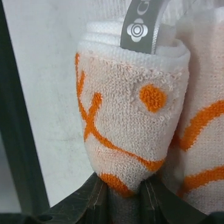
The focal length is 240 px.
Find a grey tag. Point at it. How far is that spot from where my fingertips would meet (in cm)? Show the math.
Where the fingertips would meet: at (120, 170), depth ≈ 14.9 cm
Grey tag: at (145, 23), depth ≈ 8.6 cm
Ahead = object depth − fingertip depth = 8.6 − 14.9 = -6.3 cm
Right of the fingertips ≈ 1.0 cm
Down from the fingertips ≈ -6.1 cm
Distance = √(ahead² + right² + down²) = √((-6.3)² + 1.0² + (-6.1)²) = 8.8 cm
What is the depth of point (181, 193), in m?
0.124
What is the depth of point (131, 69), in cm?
8.8
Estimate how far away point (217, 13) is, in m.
0.099
